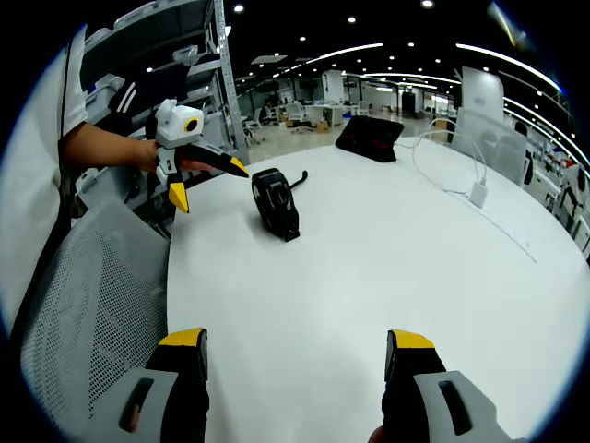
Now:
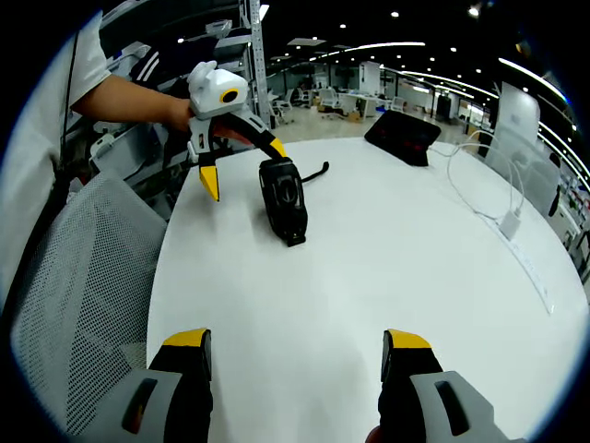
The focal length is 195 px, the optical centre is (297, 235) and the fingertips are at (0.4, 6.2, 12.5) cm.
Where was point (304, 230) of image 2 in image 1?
[297, 226]
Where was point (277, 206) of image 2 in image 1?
[272, 208]
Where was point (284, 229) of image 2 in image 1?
[280, 227]
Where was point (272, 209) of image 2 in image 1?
[267, 212]
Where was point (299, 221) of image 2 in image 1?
[291, 219]
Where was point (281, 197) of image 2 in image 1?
[275, 200]
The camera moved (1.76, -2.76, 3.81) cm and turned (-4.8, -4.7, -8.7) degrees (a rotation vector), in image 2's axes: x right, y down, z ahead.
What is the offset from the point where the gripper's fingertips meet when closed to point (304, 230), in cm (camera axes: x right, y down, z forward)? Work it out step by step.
In image 1: (297, 226)
Lens distortion: small
Without the rotation = (297, 226) rotated by (4.8, 4.7, 8.7) degrees = (316, 211)
Disparity in y = 211 - 230 = -19 px
Pixels from centre = 211 - 235 = -24 px
Depth = (focal length * move down - pixels from centre * move ahead) / disparity = (195 * (-2.76) - (-24) * 3.81) / (-19) = (-538.2 - (-91.44)) / (-19) = -446.76 / (-19) = 23.5 cm
Right of the camera = (x - centre x) * depth / focal length = (304 - 297) * 23.5 / 195 = 0.8 cm
Down from the camera = (y - centre y) * depth / focal length = (230 - 235) * 23.5 / 195 = -0.6 cm
Offset = (right, down, depth) - fingertips = (0.8, -0.6, 23.5) - (0.4, 6.2, 12.5) = (0.4, -6.8, 11.0) cm
Is that point where the fingertips would close? no
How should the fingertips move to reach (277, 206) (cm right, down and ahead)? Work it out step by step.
In image 1: (272, 208)
Lens distortion: small
Without the rotation = (272, 208) rotated by (4.8, 4.7, 8.7) degrees = (293, 189)
Disparity in y = 189 - 206 = -17 px
Pixels from centre = 189 - 235 = -46 px
Depth = (focal length * move down - pixels from centre * move ahead) / disparity = (195 * (-2.76) - (-46) * 3.81) / (-17) = (-538.2 - (-175.26)) / (-17) = -362.94 / (-17) = 21.3 cm
Right of the camera = (x - centre x) * depth / focal length = (277 - 297) * 21.3 / 195 = -2.2 cm
Down from the camera = (y - centre y) * depth / focal length = (206 - 235) * 21.3 / 195 = -3.2 cm
Offset = (right, down, depth) - fingertips = (-2.2, -3.2, 21.3) - (0.4, 6.2, 12.5) = (-2.6, -9.4, 8.8) cm
Is that point where the fingertips would close? no
